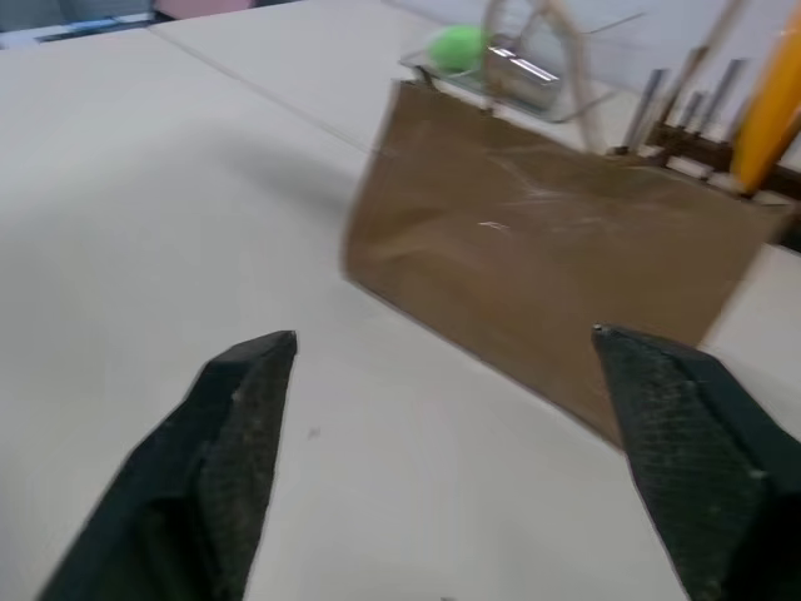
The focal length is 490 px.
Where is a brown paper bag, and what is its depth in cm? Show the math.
Pixel: (513, 241)
Opposite edges: (358, 201), (706, 330)
Apparent size = √((706 - 358)² + (330 - 201)²) = 371 px
Actual size ≈ 20.5 cm
Depth = focal length × actual size / apparent size = 490 × 20.5 / 371 = 27.1 cm
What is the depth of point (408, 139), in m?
0.287
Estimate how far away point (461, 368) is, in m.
0.292
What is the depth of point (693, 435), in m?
0.070
